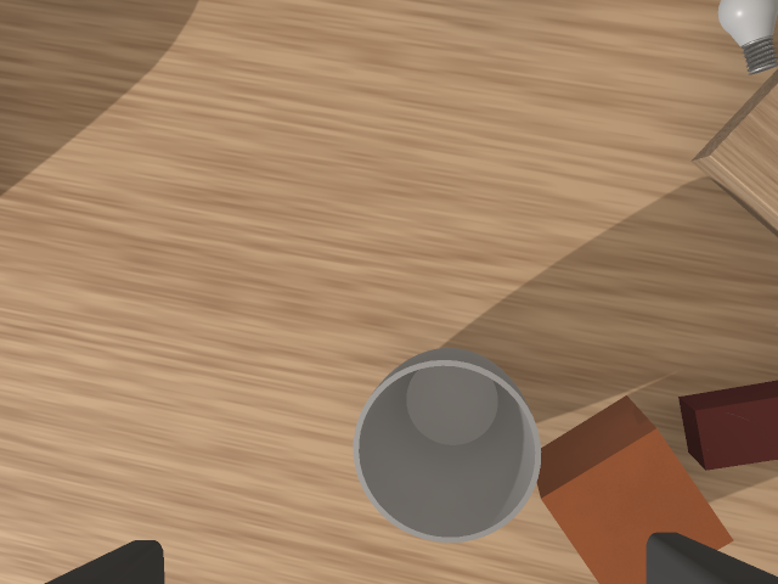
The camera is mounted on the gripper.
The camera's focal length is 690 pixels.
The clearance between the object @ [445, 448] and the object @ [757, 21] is 16 centimetres.
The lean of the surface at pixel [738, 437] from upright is 90 degrees.
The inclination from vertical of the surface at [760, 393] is 1 degree.
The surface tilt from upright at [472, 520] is 2 degrees.
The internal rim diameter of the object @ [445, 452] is 6 centimetres.
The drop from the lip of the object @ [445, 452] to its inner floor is 7 centimetres.
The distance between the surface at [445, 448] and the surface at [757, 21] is 22 centimetres.
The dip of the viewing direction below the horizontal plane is 81 degrees.
